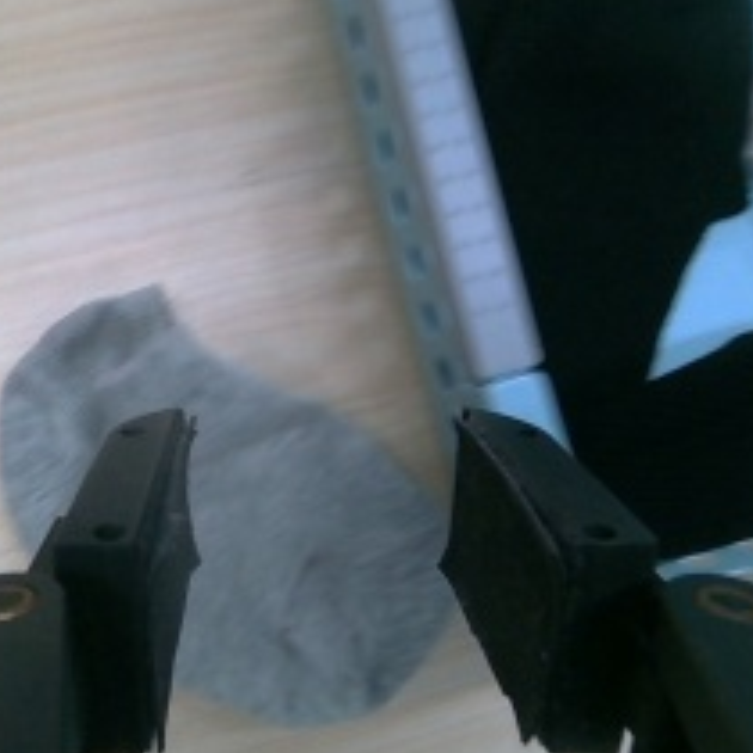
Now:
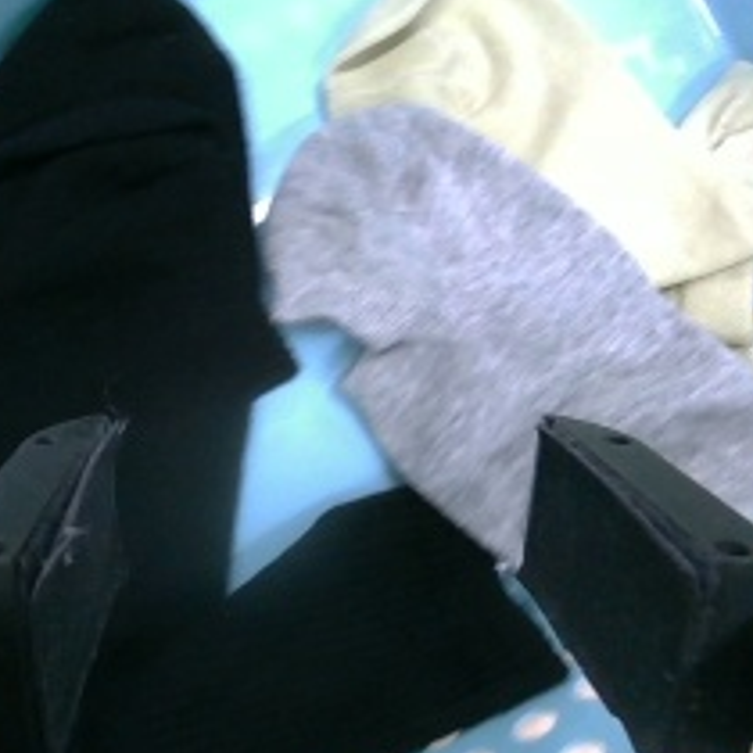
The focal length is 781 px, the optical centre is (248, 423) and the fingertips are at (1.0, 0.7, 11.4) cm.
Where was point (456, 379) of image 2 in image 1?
out of view
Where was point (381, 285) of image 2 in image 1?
out of view
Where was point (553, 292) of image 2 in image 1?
out of view
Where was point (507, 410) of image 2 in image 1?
out of view
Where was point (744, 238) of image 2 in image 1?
out of view
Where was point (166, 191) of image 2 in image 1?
[703, 22]
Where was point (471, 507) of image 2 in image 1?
out of view
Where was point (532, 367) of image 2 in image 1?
out of view
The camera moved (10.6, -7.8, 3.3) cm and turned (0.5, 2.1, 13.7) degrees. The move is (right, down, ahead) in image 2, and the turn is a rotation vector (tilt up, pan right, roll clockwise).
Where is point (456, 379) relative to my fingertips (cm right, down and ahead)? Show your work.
In image 1: out of view, so can't triangulate
Estimated depth ~ 19.1 cm
Right of the camera = (x - centre x) * depth / focal length = (456 - 248) * 19.1 / 781 = 5.1 cm
Down from the camera = (y - centre y) * depth / focal length = (379 - 423) * 19.1 / 781 = -1.1 cm
From the fingertips = (right, down, depth) - fingertips = (5.1, -1.1, 19.1) - (1.0, 0.7, 11.4) = (4.1, -1.8, 7.7) cm
Between the fingers? no
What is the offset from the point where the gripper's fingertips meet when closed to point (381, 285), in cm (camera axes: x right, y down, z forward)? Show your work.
In image 1: out of view, so can't triangulate
Estimated depth ~ 18.5 cm
Right of the camera = (x - centre x) * depth / focal length = (381 - 248) * 18.5 / 781 = 3.2 cm
Down from the camera = (y - centre y) * depth / focal length = (285 - 423) * 18.5 / 781 = -3.3 cm
From the fingertips = (right, down, depth) - fingertips = (3.2, -3.3, 18.5) - (1.0, 0.7, 11.4) = (2.2, -4.0, 7.1) cm
Between the fingers? no
